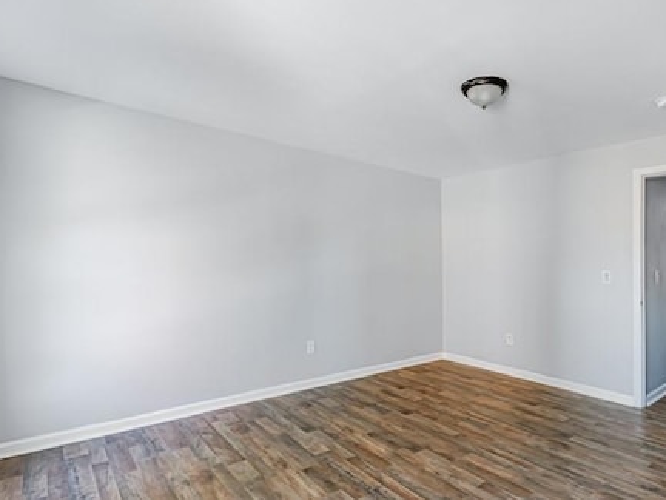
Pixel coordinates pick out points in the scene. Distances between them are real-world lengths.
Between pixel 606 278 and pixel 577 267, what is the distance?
31 centimetres

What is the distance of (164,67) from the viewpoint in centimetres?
281

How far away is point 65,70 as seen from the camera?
9.80 ft

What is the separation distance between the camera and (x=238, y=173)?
13.4ft

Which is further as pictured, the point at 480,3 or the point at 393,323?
the point at 393,323

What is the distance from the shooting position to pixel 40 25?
2456mm

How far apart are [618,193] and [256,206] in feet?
11.2

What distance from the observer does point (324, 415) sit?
3.63m

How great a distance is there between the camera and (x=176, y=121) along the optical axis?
3802mm

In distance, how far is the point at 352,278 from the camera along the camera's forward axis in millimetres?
4763

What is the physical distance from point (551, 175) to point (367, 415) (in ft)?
9.99

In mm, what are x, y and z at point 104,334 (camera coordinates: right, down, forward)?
(-1693, 641, 3444)

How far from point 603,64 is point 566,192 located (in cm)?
207

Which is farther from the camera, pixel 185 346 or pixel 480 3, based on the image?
pixel 185 346

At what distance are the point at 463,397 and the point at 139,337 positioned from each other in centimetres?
289

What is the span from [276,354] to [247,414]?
26.0 inches

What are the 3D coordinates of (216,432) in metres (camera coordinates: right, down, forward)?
(-0.87, 1.42, 3.39)

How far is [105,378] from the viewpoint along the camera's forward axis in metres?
3.44

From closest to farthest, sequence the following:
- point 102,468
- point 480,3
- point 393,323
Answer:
point 480,3 < point 102,468 < point 393,323

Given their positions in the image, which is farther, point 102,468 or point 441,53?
point 102,468

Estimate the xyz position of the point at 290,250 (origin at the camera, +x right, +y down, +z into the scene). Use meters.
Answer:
(-0.40, 0.01, 4.35)

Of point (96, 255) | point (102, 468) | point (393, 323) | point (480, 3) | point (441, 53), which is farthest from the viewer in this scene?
point (393, 323)

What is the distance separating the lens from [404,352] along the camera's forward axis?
16.9ft
